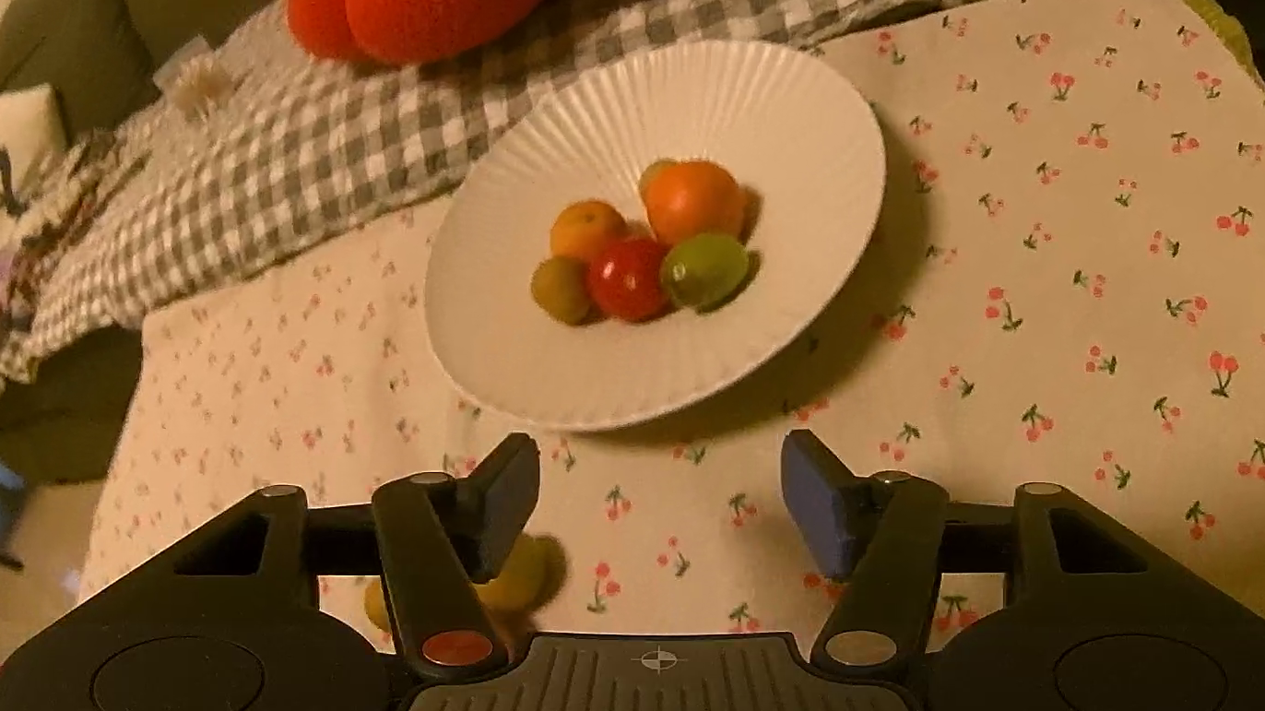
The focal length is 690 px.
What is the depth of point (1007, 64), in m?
0.294
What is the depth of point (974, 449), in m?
0.209
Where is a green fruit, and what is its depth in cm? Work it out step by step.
Position in the image: (703, 270)
Edge pixels: (665, 290), (746, 249)
Apparent size = √((746 - 665)² + (290 - 249)²) = 91 px
Real size ≈ 3.5 cm
Depth = focal length · real size / apparent size = 690 · 3.5 / 91 = 26.5 cm
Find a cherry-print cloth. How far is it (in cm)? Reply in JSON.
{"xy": [1113, 287], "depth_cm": 21.8}
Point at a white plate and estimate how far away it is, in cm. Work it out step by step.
Position in the image: (770, 112)
Edge pixels: (452, 382), (850, 84)
Apparent size = √((850 - 452)² + (382 - 84)²) = 497 px
Real size ≈ 20.8 cm
Depth = focal length · real size / apparent size = 690 · 20.8 / 497 = 28.9 cm
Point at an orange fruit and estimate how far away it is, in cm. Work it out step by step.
Position in the image: (693, 195)
Edge pixels: (645, 208), (744, 194)
Apparent size = √((744 - 645)² + (208 - 194)²) = 100 px
Real size ≈ 4.1 cm
Depth = focal length · real size / apparent size = 690 · 4.1 / 100 = 28.3 cm
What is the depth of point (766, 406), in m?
0.250
